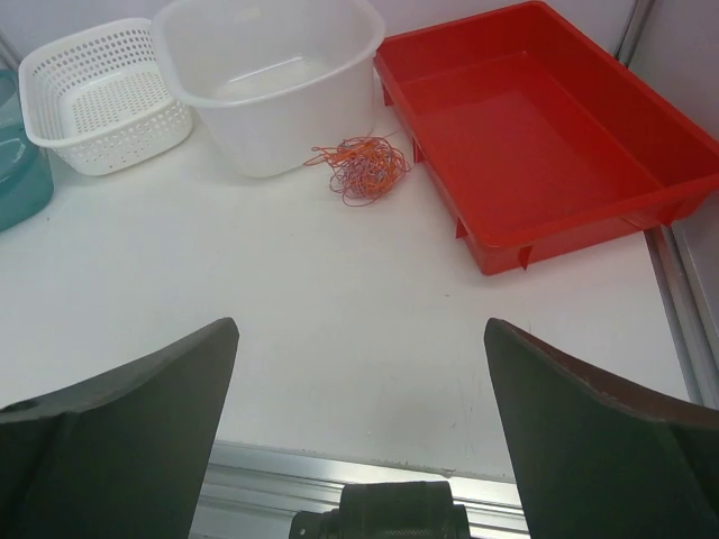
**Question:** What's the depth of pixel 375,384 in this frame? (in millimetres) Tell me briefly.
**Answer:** It's about 447mm away.

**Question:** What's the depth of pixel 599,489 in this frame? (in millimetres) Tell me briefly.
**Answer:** It's about 78mm away.

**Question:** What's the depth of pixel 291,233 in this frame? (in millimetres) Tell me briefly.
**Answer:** It's about 577mm away.

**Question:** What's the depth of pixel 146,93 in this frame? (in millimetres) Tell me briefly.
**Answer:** It's about 815mm away.

